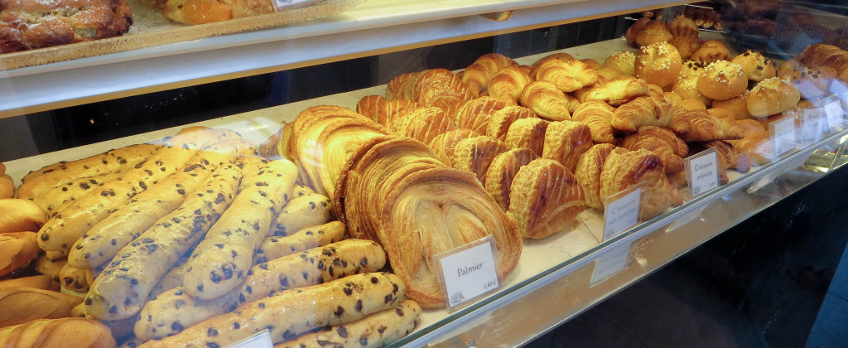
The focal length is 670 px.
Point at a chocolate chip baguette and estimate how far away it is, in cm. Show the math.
Location: (260, 285)
Endpoints: (135, 326), (381, 248)
Size in pixels = √((381 − 135)² + (326 − 248)²) = 258 px
Actual size ≈ 19.2 cm
Depth = focal length × actual size ÷ size in pixels = 670 × 19.2 ÷ 258 = 49.9 cm
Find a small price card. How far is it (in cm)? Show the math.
Location: (467, 272)
Endpoints: (446, 299), (493, 239)
Size in pixels = √((493 − 446)² + (299 − 239)²) = 76 px
Actual size ≈ 6.4 cm
Depth = focal length × actual size ÷ size in pixels = 670 × 6.4 ÷ 76 = 56.4 cm
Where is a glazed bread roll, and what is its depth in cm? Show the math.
Location: (722, 80)
Endpoints: (698, 84), (747, 77)
Size in pixels = √((747 − 698)² + (84 − 77)²) = 49 px
Actual size ≈ 7.1 cm
Depth = focal length × actual size ÷ size in pixels = 670 × 7.1 ÷ 49 = 97.1 cm
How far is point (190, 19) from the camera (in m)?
0.47
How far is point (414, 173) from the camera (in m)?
0.57
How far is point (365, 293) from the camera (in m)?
0.50
